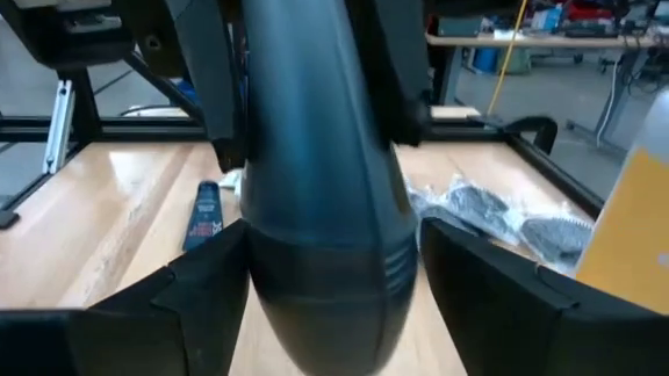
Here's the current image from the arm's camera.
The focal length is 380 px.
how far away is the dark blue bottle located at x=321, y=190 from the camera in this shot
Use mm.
76
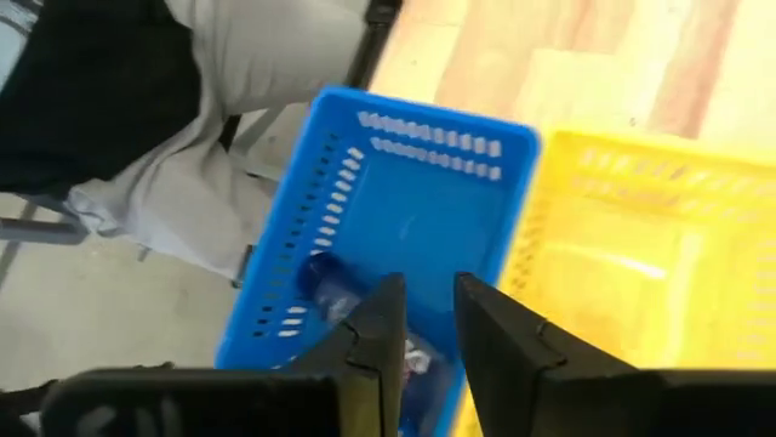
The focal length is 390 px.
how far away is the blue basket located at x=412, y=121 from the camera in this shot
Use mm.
189
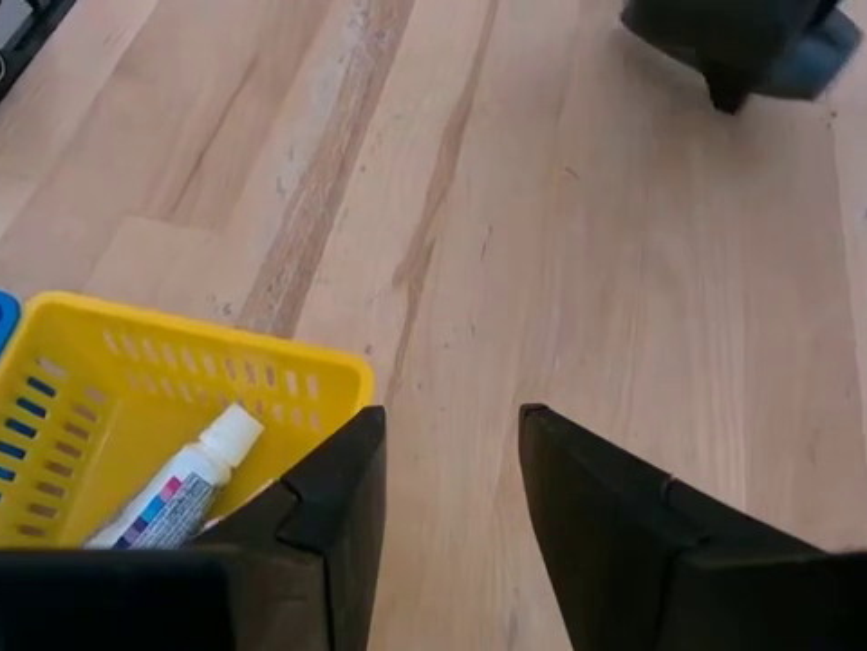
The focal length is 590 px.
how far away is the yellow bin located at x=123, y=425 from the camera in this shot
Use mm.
220
